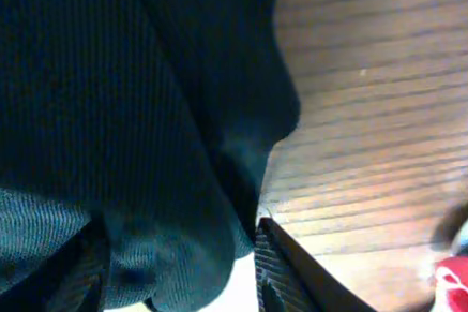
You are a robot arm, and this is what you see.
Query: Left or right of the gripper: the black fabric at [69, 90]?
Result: left
